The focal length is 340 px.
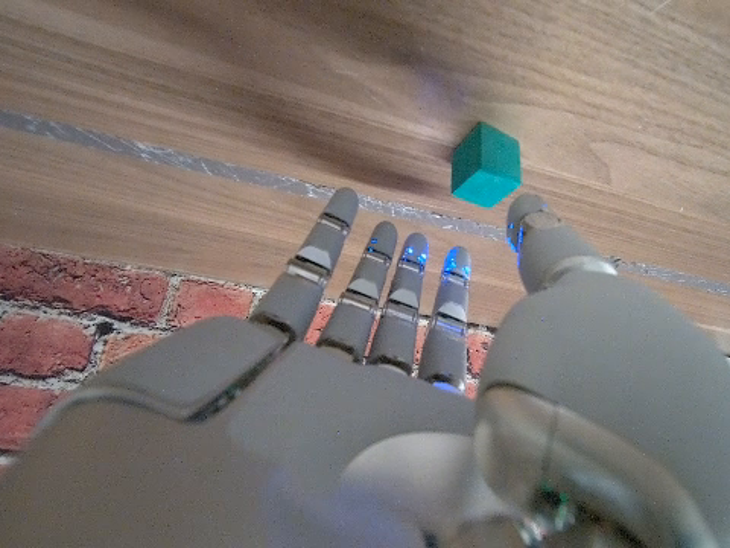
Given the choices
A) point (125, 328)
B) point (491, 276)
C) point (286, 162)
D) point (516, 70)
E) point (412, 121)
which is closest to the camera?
point (516, 70)

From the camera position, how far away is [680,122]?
13.2 cm

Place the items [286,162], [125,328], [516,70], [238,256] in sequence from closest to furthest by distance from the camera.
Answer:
[516,70] → [286,162] → [238,256] → [125,328]

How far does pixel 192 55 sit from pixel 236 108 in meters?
0.027

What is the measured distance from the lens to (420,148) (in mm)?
181

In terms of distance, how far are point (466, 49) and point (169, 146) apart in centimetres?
17.8

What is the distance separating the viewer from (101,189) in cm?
28.8

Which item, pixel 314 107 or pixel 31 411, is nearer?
pixel 314 107

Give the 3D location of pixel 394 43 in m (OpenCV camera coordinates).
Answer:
(0.012, -0.082, 0.133)

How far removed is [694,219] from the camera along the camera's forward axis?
19.0cm

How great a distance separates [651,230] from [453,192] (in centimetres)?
16.1

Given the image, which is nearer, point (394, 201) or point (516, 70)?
point (516, 70)

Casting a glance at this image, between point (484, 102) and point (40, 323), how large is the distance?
0.514 meters

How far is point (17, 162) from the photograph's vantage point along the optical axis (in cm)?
27.1

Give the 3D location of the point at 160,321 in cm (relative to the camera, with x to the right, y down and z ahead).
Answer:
(-24.1, 5.5, 45.3)

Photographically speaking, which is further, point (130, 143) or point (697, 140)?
point (130, 143)

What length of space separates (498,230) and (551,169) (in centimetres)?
7.3

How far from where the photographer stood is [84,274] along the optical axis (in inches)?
17.98

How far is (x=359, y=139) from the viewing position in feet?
0.604

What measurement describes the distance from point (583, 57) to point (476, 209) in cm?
11.0

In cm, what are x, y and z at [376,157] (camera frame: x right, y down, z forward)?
(0.8, -6.1, 19.5)

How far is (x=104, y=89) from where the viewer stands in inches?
7.43

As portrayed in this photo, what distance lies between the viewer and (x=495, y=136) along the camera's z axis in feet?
0.513
